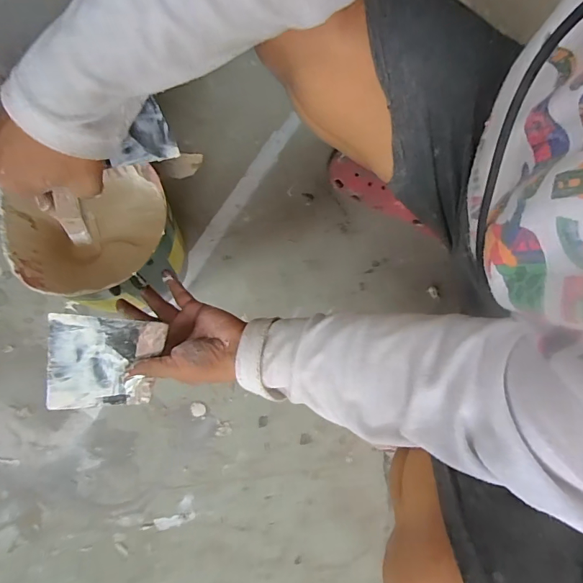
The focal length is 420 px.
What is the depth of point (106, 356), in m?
0.41
